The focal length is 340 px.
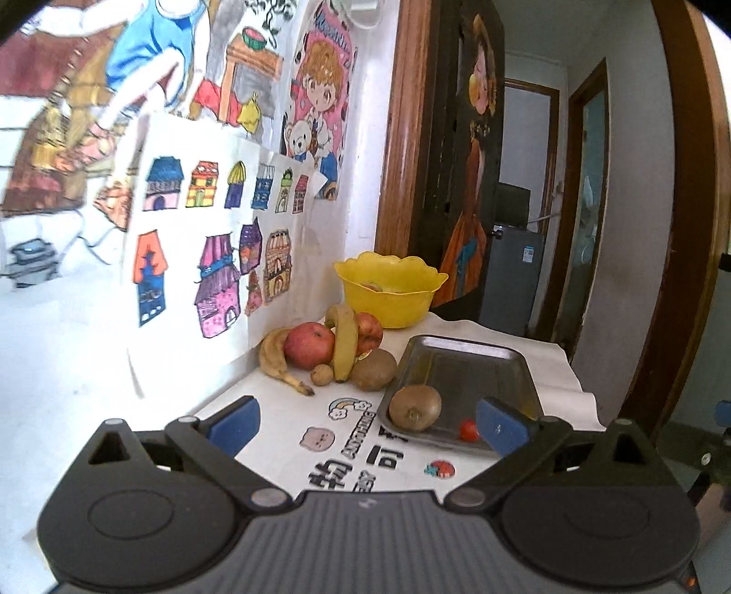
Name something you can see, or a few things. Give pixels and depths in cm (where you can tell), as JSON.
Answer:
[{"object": "yellow banana", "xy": [345, 343], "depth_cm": 44.7}, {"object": "small kiwi", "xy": [322, 375], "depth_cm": 42.2}, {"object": "brown banana", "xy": [277, 361], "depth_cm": 42.6}, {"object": "bigger kiwi", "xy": [375, 369], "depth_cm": 41.8}, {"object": "yellow bowl", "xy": [389, 293]}]

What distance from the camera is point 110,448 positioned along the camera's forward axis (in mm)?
67

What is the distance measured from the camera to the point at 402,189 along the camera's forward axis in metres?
0.703

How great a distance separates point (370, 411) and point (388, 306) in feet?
0.810

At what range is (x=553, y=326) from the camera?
7.645 ft

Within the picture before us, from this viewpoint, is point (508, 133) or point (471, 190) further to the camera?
point (508, 133)

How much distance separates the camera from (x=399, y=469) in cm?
29.6

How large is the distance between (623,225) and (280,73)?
1.548 meters

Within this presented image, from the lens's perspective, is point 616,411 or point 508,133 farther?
point 508,133

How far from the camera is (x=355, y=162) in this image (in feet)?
2.326

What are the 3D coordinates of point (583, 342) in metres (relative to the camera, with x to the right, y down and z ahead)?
(1.147, 0.136, 1.538)

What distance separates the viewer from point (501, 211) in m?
2.203

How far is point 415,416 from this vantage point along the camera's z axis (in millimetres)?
330

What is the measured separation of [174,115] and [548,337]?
8.825 ft

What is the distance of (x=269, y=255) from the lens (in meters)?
0.447

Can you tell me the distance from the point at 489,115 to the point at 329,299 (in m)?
1.170

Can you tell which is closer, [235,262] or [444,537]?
[444,537]

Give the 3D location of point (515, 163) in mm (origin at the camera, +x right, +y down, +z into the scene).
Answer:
(1117, -1156, 2201)
